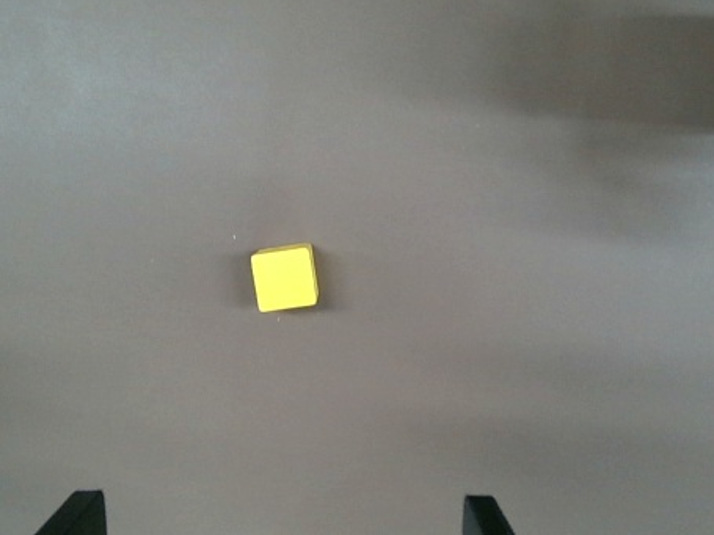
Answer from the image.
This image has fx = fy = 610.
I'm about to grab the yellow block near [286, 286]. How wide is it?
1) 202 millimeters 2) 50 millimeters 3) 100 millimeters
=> 2
